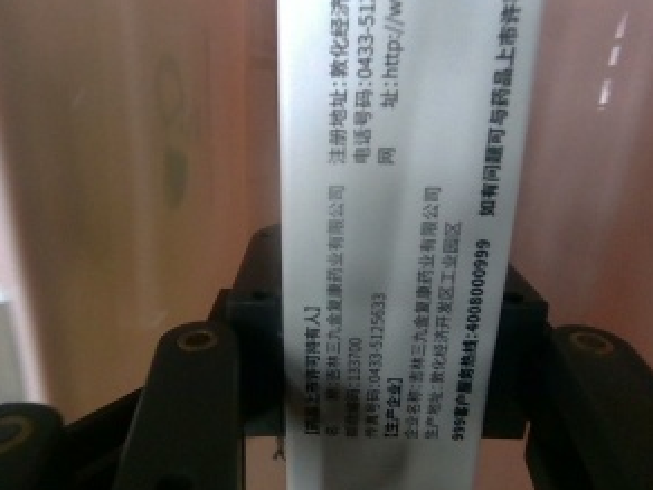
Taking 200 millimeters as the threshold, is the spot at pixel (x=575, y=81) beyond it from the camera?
No
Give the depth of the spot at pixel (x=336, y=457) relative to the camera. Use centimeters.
8.0 centimeters
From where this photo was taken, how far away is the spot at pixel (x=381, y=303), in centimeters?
7.1 centimeters
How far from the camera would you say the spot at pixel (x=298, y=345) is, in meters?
0.074 meters
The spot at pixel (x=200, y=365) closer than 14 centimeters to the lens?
Yes
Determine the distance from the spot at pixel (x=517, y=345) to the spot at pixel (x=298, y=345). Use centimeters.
3.5 centimeters
